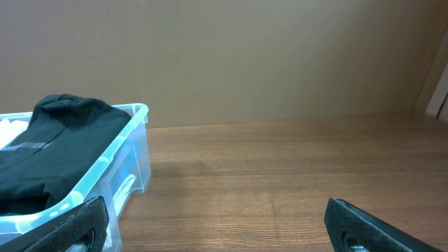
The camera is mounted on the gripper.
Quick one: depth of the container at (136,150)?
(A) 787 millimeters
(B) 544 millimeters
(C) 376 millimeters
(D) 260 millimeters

(C)

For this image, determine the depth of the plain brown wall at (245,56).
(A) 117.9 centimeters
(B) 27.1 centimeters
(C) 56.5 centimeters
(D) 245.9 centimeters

(C)

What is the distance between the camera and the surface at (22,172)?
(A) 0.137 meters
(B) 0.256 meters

(B)

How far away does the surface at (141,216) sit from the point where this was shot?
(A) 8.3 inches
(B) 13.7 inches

(B)

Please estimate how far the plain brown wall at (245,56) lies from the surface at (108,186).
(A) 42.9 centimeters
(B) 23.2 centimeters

(A)

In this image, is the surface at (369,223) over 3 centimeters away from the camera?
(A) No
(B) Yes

(B)

